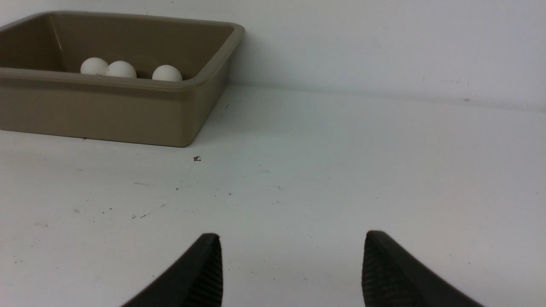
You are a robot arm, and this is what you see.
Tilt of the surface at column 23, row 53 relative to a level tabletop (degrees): 77
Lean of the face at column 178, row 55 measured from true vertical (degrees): 5
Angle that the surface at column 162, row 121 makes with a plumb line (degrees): 17
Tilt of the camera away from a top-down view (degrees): 56
